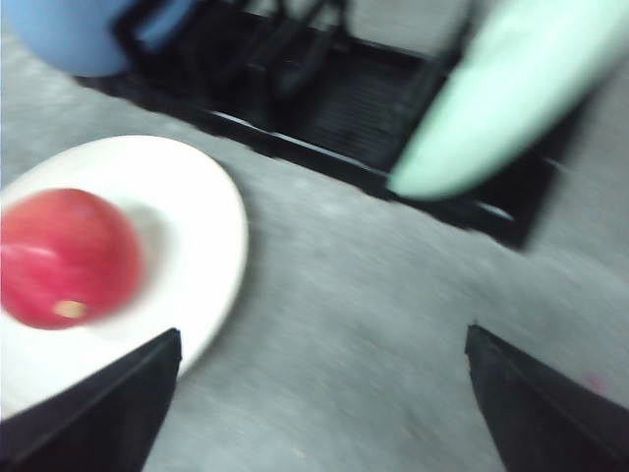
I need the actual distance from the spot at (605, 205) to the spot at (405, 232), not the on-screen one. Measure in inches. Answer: 4.5 in
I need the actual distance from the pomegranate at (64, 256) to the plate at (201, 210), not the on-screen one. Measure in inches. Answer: 3.9 in
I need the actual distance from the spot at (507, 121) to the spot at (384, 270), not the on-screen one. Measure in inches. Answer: 5.0 in
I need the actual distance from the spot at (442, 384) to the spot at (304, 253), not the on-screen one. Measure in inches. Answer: 4.3 in
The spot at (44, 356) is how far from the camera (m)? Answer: 0.272 m
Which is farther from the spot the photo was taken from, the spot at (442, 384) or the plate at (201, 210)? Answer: the plate at (201, 210)
